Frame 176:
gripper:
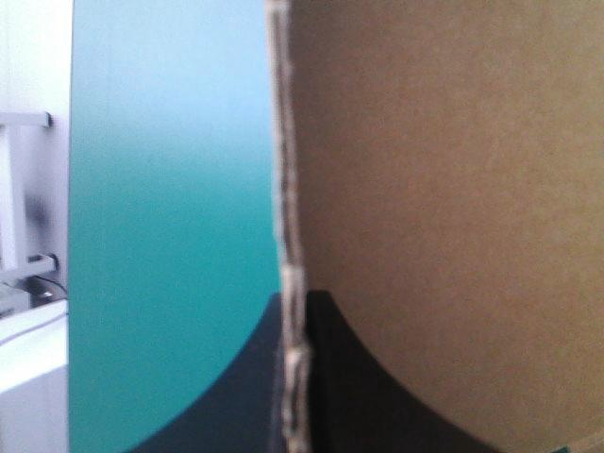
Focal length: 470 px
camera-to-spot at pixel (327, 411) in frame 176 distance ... 3 inches
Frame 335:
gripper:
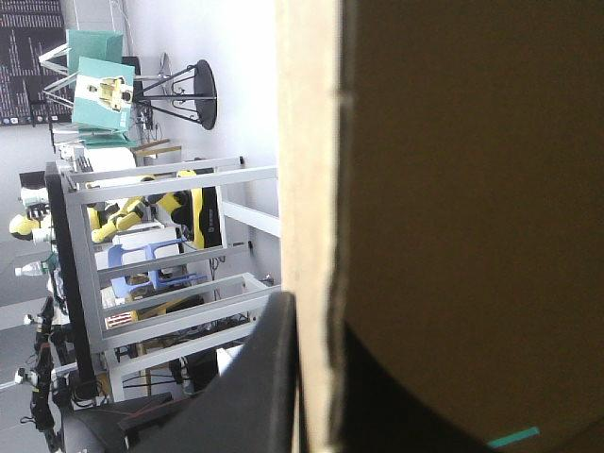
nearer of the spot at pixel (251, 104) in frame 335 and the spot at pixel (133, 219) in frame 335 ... The spot at pixel (251, 104) in frame 335
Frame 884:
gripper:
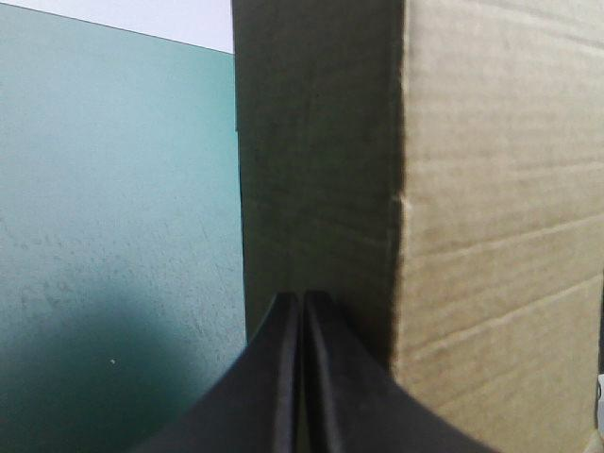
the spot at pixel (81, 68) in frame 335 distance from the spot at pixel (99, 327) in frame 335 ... 75 inches
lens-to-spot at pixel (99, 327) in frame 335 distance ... 65 inches
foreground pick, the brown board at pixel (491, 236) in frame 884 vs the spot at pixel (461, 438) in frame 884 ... The spot at pixel (461, 438) in frame 884
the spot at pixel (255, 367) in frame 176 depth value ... 3 inches
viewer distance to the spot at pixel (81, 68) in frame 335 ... 115 inches
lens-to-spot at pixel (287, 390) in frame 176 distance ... 3 inches
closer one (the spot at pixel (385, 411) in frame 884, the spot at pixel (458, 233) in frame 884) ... The spot at pixel (385, 411) in frame 884
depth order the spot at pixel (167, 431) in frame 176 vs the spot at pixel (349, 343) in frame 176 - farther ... The spot at pixel (349, 343) in frame 176
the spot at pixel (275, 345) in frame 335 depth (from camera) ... 3 inches
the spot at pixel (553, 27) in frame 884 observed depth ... 4 inches
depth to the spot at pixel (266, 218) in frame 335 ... 89 inches
